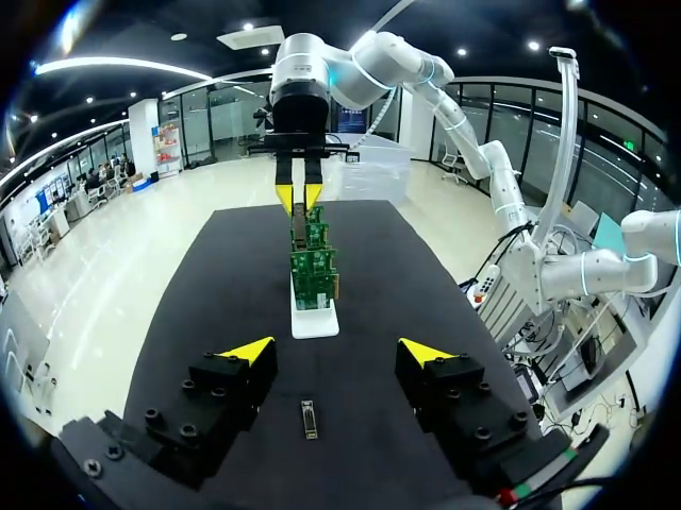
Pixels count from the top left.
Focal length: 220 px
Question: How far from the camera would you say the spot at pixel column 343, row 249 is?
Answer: around 22.9 inches

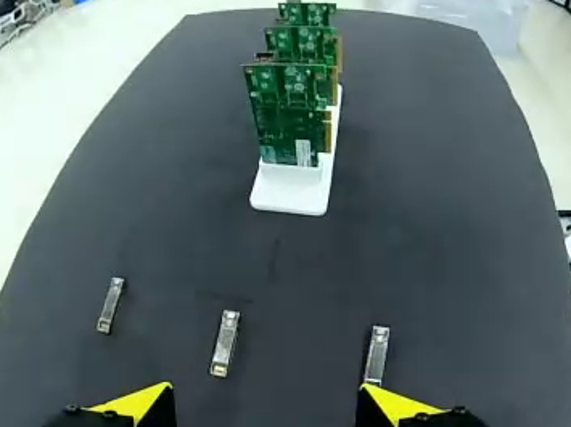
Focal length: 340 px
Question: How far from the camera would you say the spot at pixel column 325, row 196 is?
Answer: around 13.7 inches

